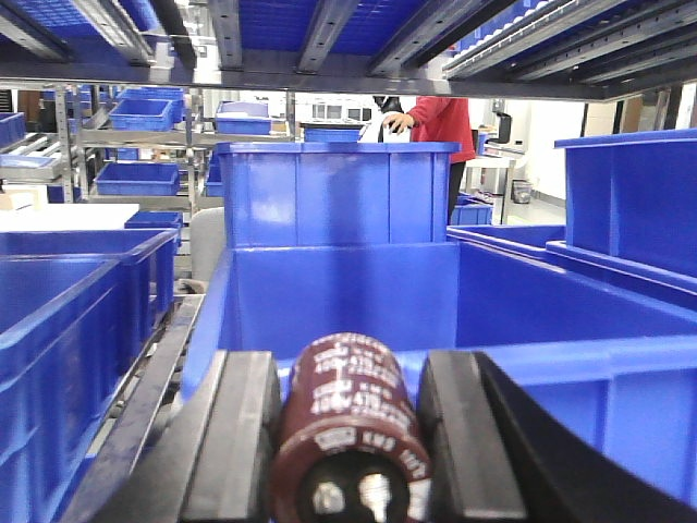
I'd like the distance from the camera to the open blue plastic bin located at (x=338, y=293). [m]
0.718

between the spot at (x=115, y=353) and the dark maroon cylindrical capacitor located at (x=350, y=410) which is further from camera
spot at (x=115, y=353)

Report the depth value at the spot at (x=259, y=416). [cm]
9.2

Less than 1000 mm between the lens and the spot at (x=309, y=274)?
Yes

